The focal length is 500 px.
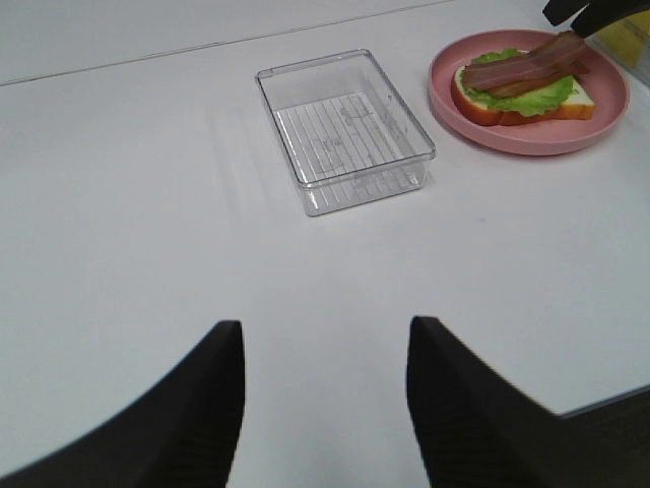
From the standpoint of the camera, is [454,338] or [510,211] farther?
[510,211]

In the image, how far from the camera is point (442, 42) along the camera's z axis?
66.6 centimetres

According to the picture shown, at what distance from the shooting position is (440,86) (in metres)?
0.58

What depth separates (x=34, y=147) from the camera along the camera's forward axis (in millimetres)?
561

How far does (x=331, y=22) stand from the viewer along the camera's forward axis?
71.3 centimetres

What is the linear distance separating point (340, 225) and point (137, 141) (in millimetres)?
257

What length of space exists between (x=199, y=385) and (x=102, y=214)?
450 millimetres

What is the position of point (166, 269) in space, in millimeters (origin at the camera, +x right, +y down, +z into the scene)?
(-139, 42, 443)

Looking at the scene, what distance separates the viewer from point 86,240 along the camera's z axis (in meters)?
0.47

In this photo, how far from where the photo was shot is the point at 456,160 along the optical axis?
1.703ft

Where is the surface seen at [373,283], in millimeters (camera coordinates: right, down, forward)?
(42, 52, 424)

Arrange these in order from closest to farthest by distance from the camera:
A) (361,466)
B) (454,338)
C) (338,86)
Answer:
(454,338), (361,466), (338,86)

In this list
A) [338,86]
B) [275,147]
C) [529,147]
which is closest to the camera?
[529,147]

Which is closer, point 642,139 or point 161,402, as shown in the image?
point 161,402

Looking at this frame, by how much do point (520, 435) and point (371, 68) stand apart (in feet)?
1.74

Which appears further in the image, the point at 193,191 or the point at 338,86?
the point at 338,86

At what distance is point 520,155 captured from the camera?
0.52 metres

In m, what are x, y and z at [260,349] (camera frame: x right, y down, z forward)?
(-0.049, 0.099, 0.389)

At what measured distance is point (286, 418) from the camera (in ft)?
1.16

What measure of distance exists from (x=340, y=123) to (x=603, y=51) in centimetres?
35.1

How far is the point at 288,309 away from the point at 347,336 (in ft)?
0.18

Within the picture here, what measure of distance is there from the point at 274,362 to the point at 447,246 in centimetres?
18.2

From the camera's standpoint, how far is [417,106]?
1.902 feet
